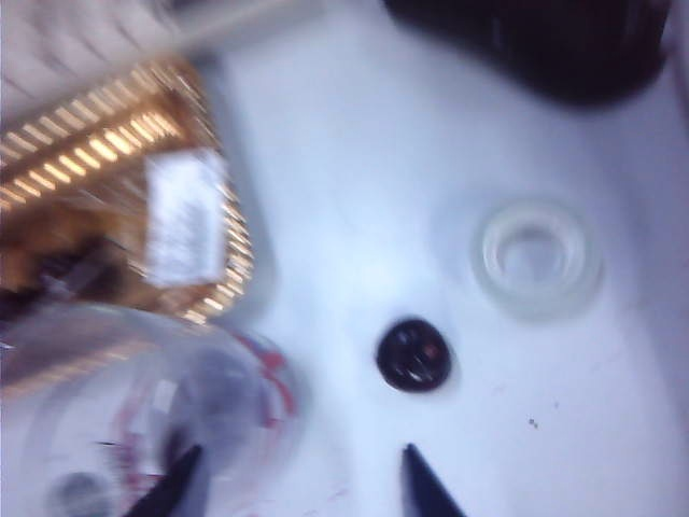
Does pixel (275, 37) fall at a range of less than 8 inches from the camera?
No
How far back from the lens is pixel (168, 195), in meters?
Around 0.226 meters
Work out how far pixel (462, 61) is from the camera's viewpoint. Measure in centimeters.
Around 23.1 centimeters
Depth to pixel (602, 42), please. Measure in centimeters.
Around 19.3 centimeters
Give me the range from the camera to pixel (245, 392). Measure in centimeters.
Around 21.7 centimeters
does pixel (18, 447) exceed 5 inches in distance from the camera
Yes
